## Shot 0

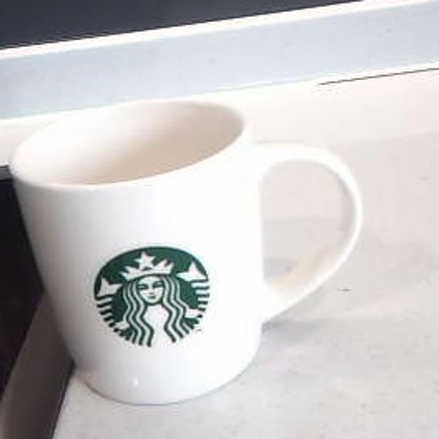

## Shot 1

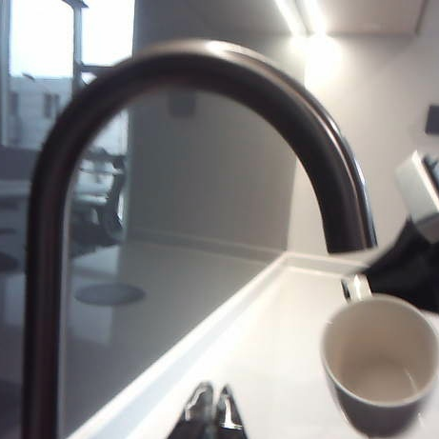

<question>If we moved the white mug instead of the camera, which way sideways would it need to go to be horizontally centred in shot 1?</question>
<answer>left</answer>
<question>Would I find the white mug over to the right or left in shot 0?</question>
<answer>left</answer>
